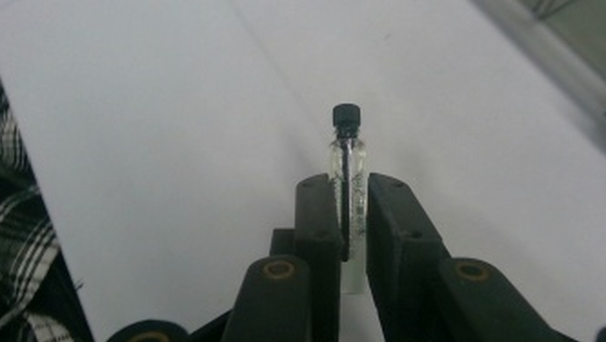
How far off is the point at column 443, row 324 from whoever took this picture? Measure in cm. Close to 6.6 cm.
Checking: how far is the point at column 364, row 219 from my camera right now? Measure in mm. It's 95 mm away.
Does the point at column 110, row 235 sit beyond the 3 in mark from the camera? yes
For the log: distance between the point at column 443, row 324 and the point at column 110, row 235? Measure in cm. roughly 12.9 cm
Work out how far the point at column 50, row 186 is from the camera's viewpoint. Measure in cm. Looks like 16.2 cm.
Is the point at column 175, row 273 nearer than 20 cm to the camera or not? yes
